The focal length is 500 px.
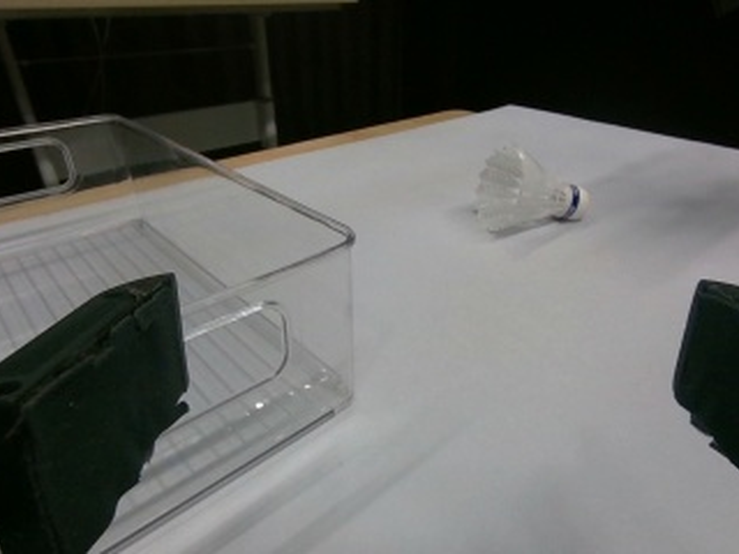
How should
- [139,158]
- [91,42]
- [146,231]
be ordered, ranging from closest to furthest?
1. [139,158]
2. [146,231]
3. [91,42]

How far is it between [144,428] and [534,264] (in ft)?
0.925

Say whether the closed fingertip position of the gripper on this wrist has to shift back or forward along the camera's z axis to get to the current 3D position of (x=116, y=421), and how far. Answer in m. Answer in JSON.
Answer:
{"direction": "back", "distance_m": 0.042}

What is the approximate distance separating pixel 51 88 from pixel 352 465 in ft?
6.152

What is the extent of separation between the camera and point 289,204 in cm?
19.7

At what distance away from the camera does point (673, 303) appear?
0.281m

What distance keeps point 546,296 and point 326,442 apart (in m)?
0.159

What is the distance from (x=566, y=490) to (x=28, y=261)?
334 millimetres

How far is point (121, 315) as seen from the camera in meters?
0.075

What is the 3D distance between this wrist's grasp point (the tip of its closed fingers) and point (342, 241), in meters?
0.072

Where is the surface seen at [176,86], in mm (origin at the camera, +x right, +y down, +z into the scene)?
(-691, -684, 1813)

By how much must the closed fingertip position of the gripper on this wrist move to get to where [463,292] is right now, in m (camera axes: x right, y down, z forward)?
(0.042, 0.001, 0.178)

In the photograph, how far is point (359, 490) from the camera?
178 mm

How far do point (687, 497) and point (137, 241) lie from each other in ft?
1.114

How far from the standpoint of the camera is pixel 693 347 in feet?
0.274

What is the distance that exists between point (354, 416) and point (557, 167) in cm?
37.3

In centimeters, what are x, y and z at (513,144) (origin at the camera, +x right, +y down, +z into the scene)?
(16.2, -14.8, 55.5)

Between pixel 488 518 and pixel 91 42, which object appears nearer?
pixel 488 518

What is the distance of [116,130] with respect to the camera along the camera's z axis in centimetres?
33.4

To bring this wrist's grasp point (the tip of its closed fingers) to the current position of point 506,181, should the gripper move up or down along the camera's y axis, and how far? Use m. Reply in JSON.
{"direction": "up", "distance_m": 0.076}

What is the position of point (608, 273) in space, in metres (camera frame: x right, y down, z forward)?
(0.150, -0.002, 0.310)

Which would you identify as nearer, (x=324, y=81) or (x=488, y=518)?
(x=488, y=518)

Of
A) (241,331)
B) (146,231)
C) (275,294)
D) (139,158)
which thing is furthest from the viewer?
(146,231)

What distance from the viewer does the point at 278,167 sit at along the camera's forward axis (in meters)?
0.485

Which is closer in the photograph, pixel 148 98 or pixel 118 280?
pixel 118 280

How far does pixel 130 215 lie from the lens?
0.383 metres

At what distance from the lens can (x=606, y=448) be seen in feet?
0.631
